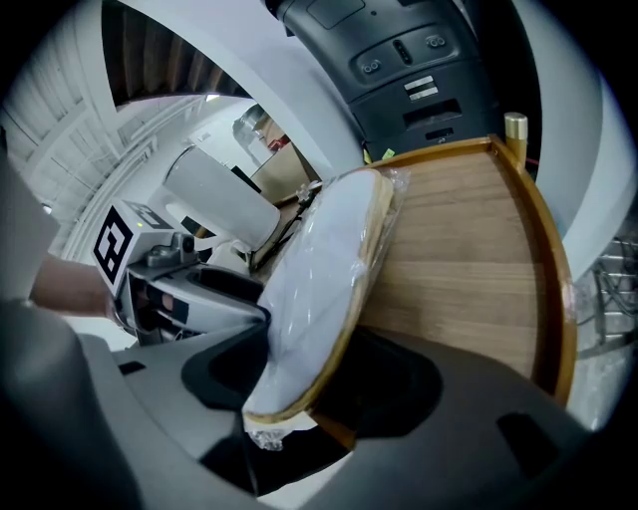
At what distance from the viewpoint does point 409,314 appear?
9.0 cm

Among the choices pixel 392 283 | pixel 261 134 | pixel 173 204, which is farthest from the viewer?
pixel 261 134

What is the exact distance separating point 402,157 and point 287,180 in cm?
65.3

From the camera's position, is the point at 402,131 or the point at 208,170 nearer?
the point at 208,170

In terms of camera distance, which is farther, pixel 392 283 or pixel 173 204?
pixel 173 204

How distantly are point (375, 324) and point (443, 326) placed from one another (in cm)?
4.7

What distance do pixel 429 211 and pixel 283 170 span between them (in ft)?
2.402

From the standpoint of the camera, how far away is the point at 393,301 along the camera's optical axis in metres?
0.102

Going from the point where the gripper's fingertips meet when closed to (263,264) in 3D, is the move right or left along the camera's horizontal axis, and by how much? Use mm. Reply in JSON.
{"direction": "left", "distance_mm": 84}

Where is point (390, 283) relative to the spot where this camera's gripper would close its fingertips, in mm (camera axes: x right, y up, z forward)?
(70, 30, 5)

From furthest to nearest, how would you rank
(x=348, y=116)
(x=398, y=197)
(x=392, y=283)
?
(x=348, y=116)
(x=398, y=197)
(x=392, y=283)

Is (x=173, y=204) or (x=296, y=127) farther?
(x=296, y=127)

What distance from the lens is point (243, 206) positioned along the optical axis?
11.99 inches

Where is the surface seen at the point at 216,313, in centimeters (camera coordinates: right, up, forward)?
(-7.1, -4.4, 9.9)

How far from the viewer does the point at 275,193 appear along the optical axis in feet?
2.715

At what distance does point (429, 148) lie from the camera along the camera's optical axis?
0.137 m

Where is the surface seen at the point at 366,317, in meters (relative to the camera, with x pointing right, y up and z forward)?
(0.043, -0.049, 0.109)

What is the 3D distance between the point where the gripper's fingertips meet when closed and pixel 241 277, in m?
0.102

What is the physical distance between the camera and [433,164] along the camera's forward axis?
0.446 ft

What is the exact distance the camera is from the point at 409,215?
0.427 feet

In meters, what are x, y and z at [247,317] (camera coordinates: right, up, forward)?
(-0.049, -0.048, 0.106)

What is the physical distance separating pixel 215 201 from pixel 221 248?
0.097 meters

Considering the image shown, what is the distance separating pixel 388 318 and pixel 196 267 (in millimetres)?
201

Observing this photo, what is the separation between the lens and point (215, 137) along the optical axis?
2.363 meters

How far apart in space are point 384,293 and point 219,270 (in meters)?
0.174

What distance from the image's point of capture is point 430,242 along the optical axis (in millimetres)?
104

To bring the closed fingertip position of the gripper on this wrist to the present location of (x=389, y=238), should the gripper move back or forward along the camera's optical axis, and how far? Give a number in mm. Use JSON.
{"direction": "forward", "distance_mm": 27}
